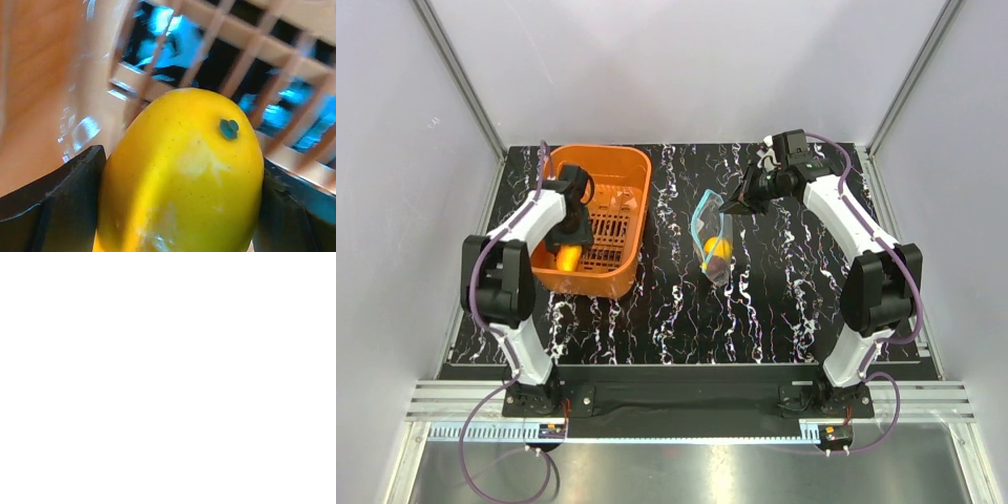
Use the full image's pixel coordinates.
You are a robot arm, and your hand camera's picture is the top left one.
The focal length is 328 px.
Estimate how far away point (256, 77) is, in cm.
14.0
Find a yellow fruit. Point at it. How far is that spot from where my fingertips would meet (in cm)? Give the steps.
Where the fingertips would meet: at (175, 157), depth ~ 14.9 cm
Yellow fruit: at (183, 188), depth ~ 10.4 cm
Ahead = object depth - fingertip depth = 10.4 - 14.9 = -4.5 cm
Right of the fingertips ~ 0.3 cm
Down from the fingertips ~ 0.4 cm
Straight-line distance = sqrt(ahead**2 + right**2 + down**2) = sqrt((-4.5)**2 + 0.3**2 + 0.4**2) = 4.5 cm
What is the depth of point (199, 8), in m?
0.125
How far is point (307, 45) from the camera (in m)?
0.124
